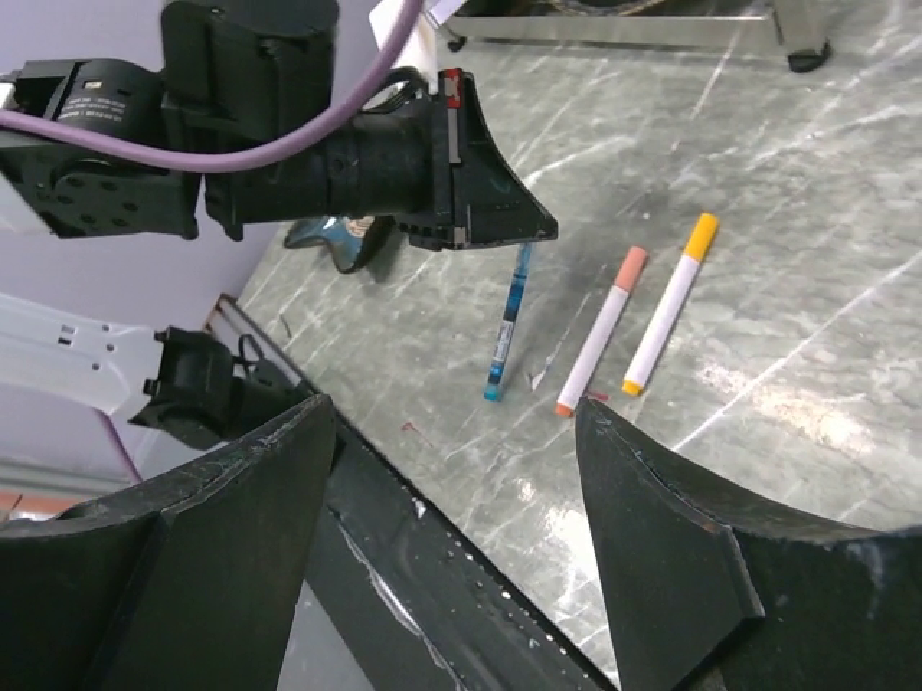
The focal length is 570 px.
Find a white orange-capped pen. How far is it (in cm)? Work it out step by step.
Pixel: (610, 313)
Edge pixels: (561, 415), (640, 247)
Size in the image = √((640 - 561)² + (415 - 247)²) = 186 px
Actual size ≈ 12.4 cm
Depth = focal length · actual size / size in the image = 570 · 12.4 / 186 = 38.0 cm
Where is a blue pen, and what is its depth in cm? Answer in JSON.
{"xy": [520, 274], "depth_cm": 39.5}
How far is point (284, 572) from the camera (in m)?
0.112
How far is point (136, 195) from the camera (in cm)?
26.3
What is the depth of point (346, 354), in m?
0.558
